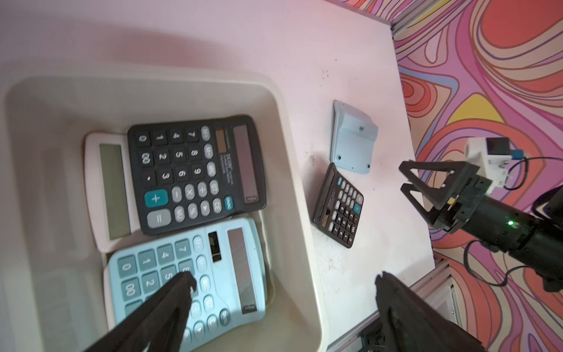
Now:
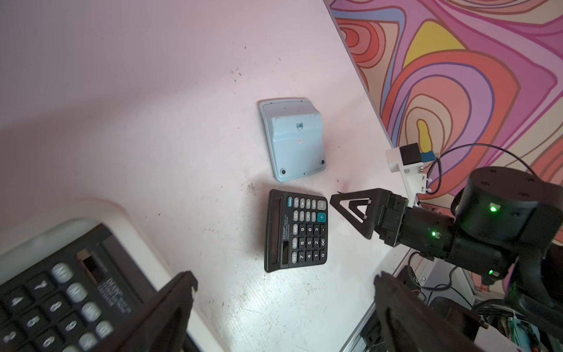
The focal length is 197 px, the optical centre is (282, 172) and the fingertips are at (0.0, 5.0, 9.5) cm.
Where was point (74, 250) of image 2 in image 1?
[216, 123]
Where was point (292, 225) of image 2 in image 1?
[336, 200]
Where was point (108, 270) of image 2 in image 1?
[230, 148]
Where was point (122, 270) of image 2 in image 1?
[237, 152]
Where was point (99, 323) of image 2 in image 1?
[212, 180]
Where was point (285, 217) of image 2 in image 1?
[333, 190]
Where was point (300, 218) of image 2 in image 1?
[343, 198]
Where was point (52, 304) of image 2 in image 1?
[193, 150]
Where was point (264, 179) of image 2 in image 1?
[322, 157]
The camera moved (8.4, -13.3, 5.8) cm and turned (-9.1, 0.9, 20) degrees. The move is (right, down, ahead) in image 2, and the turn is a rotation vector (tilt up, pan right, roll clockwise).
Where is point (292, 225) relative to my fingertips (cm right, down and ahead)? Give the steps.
In image 1: (336, 200)
Lens distortion: small
Without the rotation = (336, 200) rotated by (9.1, -0.9, -20) degrees = (333, 150)
Disparity in y = 150 - 225 = -75 px
Pixels from centre = 150 - 172 = -22 px
Depth = (focal length * move down - pixels from centre * move ahead) / disparity = (197 * (-13.3) - (-22) * 5.8) / (-75) = (-2620.1 - (-127.6)) / (-75) = -2492.5 / (-75) = 33.2 cm
Right of the camera ≈ 1.7 cm
Down from the camera ≈ 8.2 cm
From the fingertips = (right, down, depth) - fingertips = (1.7, 8.2, 33.2) - (0.0, 5.0, 9.5) = (1.7, 3.2, 23.7) cm
Between the fingers? no
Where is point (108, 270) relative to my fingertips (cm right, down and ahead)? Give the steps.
In image 1: (230, 148)
Lens distortion: small
Without the rotation = (230, 148) rotated by (9.1, -0.9, -20) degrees = (215, 137)
Disparity in y = 137 - 270 = -133 px
Pixels from centre = 137 - 172 = -35 px
Depth = (focal length * move down - pixels from centre * move ahead) / disparity = (197 * (-13.3) - (-35) * 5.8) / (-133) = (-2620.1 - (-203)) / (-133) = -2417.1 / (-133) = 18.2 cm
Right of the camera ≈ -16.1 cm
Down from the camera ≈ 8.5 cm
From the fingertips = (right, down, depth) - fingertips = (-16.1, 8.5, 18.2) - (0.0, 5.0, 9.5) = (-16.1, 3.5, 8.7) cm
Between the fingers? no
